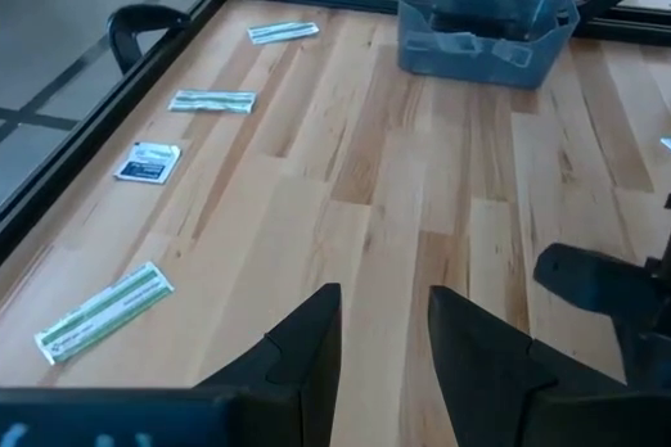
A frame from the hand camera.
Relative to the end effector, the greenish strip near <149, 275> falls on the left.
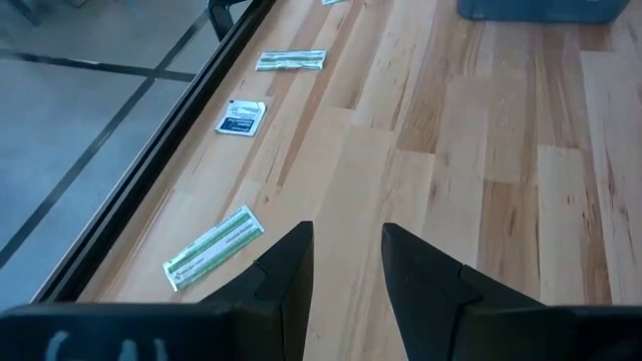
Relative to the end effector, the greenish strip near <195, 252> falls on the left.
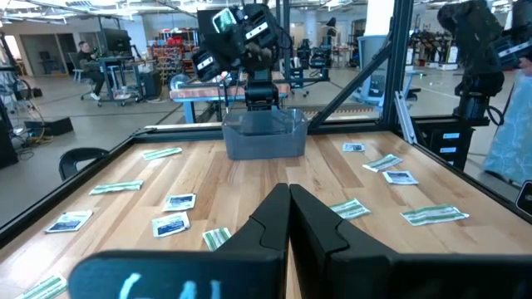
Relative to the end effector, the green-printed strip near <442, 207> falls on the right.
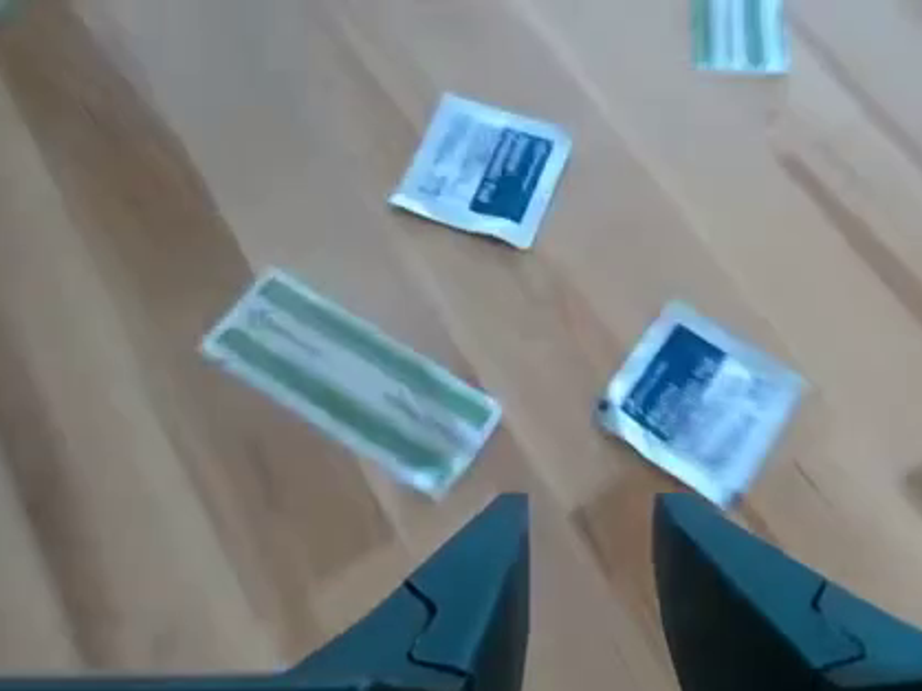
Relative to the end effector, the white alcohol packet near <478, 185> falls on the left.
